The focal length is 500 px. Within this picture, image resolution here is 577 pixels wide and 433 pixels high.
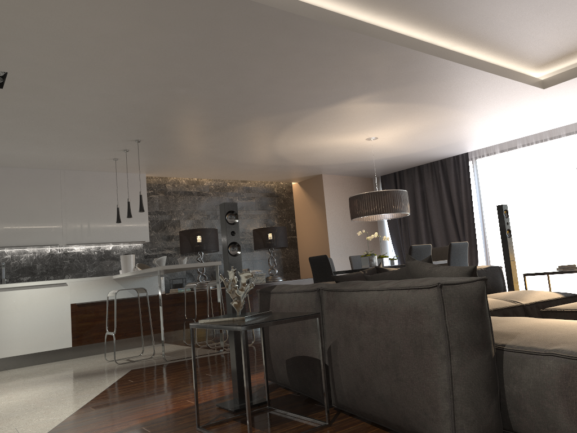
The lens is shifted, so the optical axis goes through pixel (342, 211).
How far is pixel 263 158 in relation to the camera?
23.9ft

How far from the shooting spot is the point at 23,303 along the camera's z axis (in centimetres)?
596

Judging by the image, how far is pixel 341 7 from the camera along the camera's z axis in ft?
12.1

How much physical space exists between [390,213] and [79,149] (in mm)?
3839

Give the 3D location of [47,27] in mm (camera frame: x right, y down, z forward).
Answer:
(-1906, -1185, 3200)

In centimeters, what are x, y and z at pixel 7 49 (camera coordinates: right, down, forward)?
(-232, -112, 343)

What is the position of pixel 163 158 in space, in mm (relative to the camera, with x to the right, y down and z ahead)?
(-2419, -720, 6688)

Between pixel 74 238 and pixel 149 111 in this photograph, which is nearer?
pixel 149 111

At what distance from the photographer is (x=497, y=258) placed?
832cm

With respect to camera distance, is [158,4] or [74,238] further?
[74,238]

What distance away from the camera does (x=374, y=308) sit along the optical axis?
2317 mm

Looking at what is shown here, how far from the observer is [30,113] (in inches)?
182

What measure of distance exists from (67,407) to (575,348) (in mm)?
3382

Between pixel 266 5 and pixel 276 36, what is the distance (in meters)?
0.42

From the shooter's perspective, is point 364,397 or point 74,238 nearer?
point 364,397

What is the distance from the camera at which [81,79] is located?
158 inches

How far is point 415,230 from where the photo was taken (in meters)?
9.29

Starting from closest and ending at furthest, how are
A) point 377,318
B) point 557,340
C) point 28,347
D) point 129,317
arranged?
point 557,340, point 377,318, point 28,347, point 129,317

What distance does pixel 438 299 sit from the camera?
1.95 metres

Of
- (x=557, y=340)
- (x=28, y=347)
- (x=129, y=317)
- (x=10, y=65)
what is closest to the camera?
(x=557, y=340)

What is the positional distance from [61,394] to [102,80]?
8.44 feet

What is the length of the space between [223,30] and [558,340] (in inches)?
113

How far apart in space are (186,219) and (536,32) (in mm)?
5933
